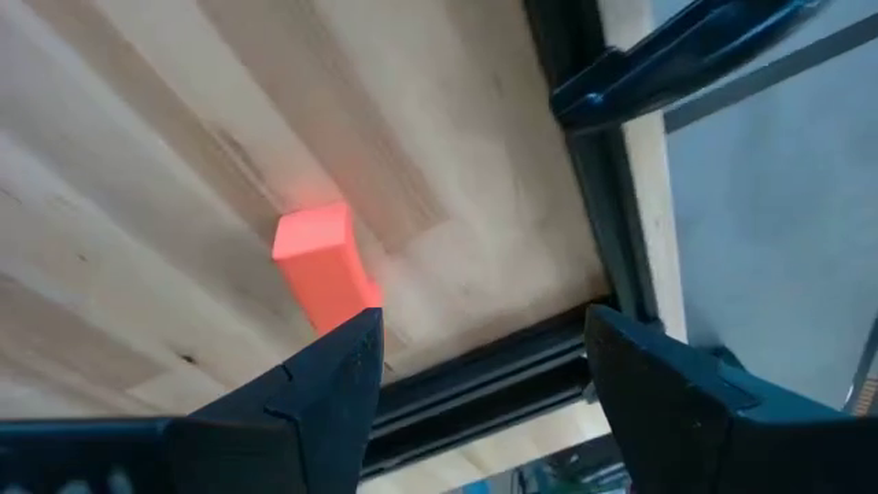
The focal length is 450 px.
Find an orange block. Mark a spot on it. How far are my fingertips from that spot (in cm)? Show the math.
Where the fingertips would meet: at (489, 323), depth ~ 10.9 cm
Orange block: at (316, 255), depth ~ 18.0 cm
Forward = object depth - fingertip depth = 18.0 - 10.9 = 7.1 cm
Right of the fingertips ~ -6.3 cm
Down from the fingertips ~ -1.5 cm
Straight-line distance = sqrt(forward**2 + right**2 + down**2) = sqrt(7.1**2 + (-6.3)**2 + (-1.5)**2) = 9.6 cm
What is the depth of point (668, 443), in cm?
7.3
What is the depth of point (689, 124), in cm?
121.0
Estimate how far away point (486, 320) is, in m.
0.270
